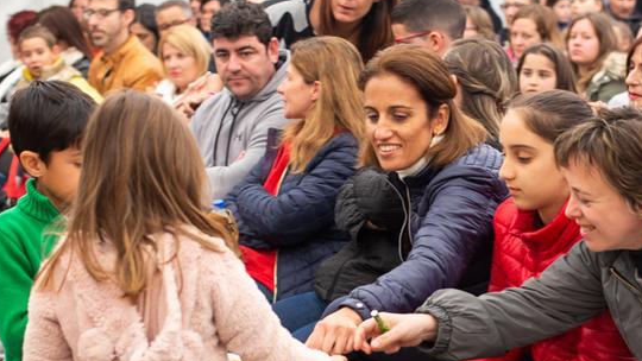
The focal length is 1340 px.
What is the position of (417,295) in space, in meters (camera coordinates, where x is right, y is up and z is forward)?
(0.27, -0.32, 3.74)

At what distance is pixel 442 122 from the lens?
162 inches

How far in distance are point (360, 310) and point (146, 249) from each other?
894 mm

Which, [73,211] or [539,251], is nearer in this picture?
[73,211]

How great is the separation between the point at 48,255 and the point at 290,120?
81.0 inches

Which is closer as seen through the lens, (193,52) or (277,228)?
(277,228)

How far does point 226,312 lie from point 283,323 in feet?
5.31

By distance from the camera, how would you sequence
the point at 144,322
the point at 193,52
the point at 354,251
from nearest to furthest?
the point at 144,322 → the point at 354,251 → the point at 193,52

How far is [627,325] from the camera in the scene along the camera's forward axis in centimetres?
332

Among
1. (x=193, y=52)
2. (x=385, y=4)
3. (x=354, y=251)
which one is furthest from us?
(x=193, y=52)

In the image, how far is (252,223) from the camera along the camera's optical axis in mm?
4791

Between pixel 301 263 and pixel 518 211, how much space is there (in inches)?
47.7

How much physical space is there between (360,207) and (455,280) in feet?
1.46

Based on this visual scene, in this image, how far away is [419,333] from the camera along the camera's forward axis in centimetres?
347

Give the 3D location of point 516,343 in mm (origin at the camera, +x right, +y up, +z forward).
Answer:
(518, -432, 3522)

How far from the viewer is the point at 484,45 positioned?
15.6ft

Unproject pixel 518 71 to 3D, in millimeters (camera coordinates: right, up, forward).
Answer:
(854, 469, 5781)

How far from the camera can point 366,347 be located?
3458mm

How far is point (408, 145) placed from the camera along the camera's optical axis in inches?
160

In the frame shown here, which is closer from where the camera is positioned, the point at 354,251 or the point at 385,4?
the point at 354,251

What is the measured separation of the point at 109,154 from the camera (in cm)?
292

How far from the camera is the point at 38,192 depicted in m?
3.51

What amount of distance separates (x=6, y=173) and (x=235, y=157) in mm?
2924
